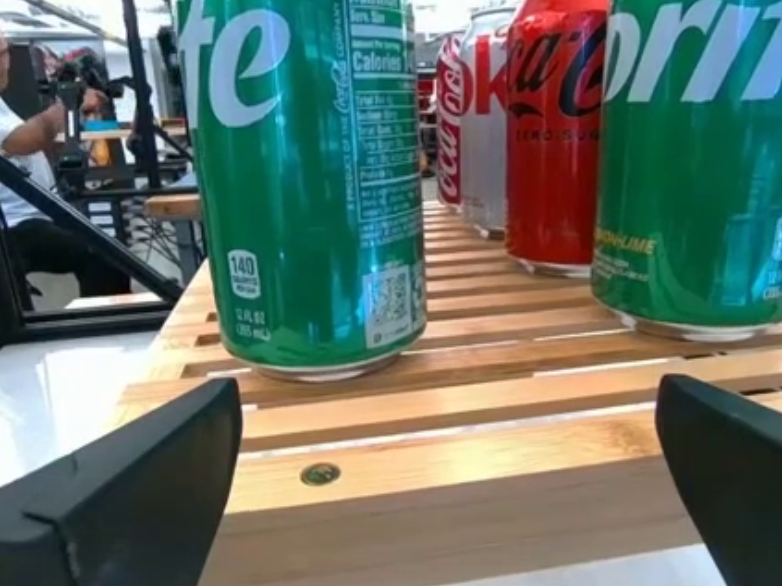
> Would moving the gripper 100 millimetres in its pointing direction leave it still before the red Zero can @ <559, 23>?
Yes.
> Would moving the gripper 100 millimetres in its pointing direction leave it still before the silver can @ <481, 50>?
Yes.
> In the camera's picture, would you move the gripper up or down to point at the red Zero can @ <559, 23>? Reply in plain English.
Should be up.
> Is the silver can @ <481, 50> within 50 millimetres of the gripper's line of approach?
No.
> Tell me the sideways distance I'd have to cover to line up with the red Zero can @ <559, 23>. (Unit: millimetres) Reply in plain English.
I'd say 54 millimetres right.
